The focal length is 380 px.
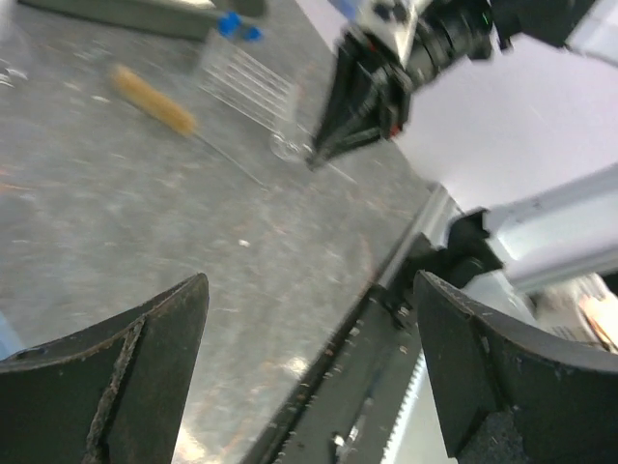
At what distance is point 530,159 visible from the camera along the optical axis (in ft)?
2.356

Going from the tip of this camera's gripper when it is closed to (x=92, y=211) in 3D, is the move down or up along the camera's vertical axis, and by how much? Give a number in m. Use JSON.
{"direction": "up", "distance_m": 0.038}

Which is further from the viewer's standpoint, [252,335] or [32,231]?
[252,335]

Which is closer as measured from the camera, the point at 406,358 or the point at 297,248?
the point at 297,248

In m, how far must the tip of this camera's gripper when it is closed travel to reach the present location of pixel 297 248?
0.322

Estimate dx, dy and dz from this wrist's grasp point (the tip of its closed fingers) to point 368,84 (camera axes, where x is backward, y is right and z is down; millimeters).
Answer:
(-161, 46, -141)

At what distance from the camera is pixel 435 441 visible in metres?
0.494

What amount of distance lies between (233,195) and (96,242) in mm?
158

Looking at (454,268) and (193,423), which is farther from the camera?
(454,268)

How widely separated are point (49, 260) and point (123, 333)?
26.1cm

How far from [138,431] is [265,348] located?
303 millimetres

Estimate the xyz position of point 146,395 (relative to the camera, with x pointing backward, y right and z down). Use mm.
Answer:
(-94, -42, 41)

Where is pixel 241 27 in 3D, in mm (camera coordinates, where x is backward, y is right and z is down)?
(-484, -93, -265)

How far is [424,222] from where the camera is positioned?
70.5 cm

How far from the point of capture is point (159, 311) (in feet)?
0.337

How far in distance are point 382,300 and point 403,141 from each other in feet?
1.342

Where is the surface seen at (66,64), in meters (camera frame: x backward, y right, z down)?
(-0.365, -0.242, -0.165)

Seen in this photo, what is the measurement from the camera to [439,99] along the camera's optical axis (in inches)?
29.01

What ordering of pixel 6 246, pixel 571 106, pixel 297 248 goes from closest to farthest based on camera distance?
1. pixel 6 246
2. pixel 297 248
3. pixel 571 106

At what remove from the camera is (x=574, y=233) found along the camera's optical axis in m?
0.443

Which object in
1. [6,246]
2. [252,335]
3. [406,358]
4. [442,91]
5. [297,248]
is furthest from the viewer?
[442,91]

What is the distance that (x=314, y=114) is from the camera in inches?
24.11

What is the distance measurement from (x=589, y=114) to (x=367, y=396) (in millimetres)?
597

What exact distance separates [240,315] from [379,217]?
12.51 inches

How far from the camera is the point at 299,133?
56.8 cm

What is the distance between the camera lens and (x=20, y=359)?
0.071 meters

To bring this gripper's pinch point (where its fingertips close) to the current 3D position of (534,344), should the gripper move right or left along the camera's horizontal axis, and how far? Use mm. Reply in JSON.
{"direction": "right", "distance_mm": 48}
